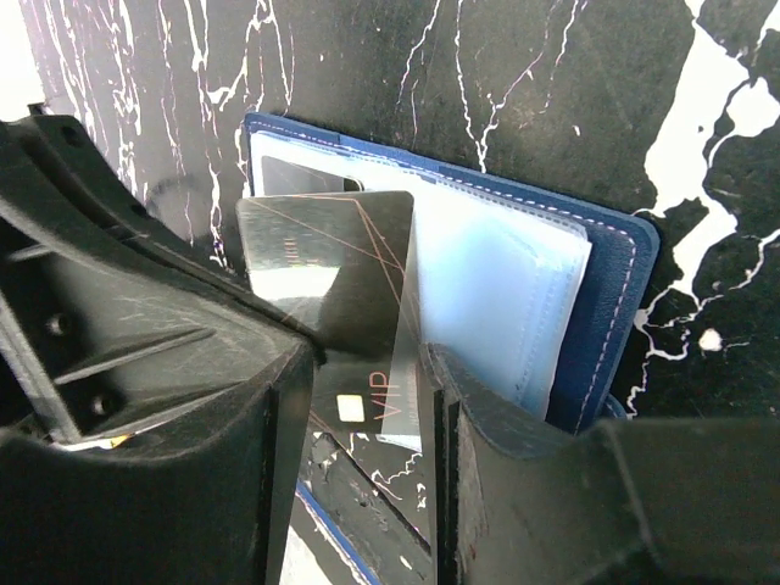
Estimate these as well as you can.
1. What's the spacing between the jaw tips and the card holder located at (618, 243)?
8.0 cm
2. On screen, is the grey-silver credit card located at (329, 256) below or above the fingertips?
Above
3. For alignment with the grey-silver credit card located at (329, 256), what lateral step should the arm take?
Left: 1.0 cm
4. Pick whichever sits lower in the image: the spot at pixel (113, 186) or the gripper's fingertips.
The gripper's fingertips
